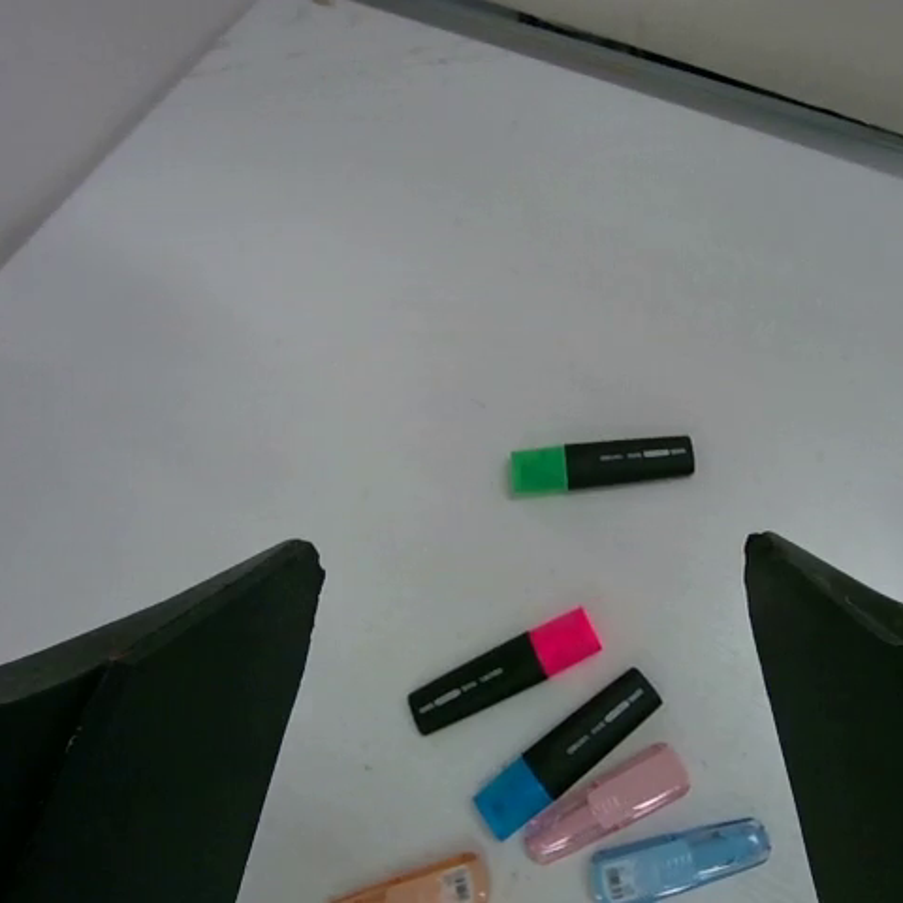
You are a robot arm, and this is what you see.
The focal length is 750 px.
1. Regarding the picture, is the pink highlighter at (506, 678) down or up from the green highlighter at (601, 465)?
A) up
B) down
B
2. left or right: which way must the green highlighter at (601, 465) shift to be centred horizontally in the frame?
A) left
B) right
A
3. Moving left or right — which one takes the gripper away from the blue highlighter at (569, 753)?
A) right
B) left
B
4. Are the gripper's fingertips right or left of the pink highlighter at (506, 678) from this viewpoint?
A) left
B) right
B
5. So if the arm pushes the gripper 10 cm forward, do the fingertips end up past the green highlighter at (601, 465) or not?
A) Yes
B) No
B
